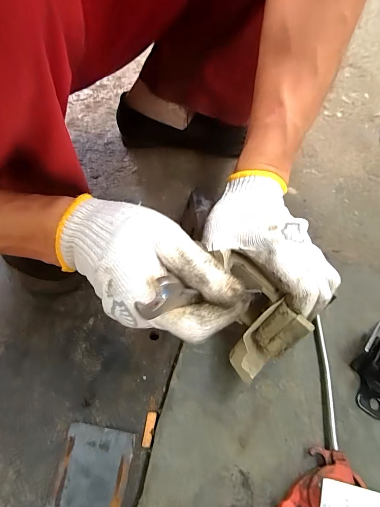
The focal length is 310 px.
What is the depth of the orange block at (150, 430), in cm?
33.0
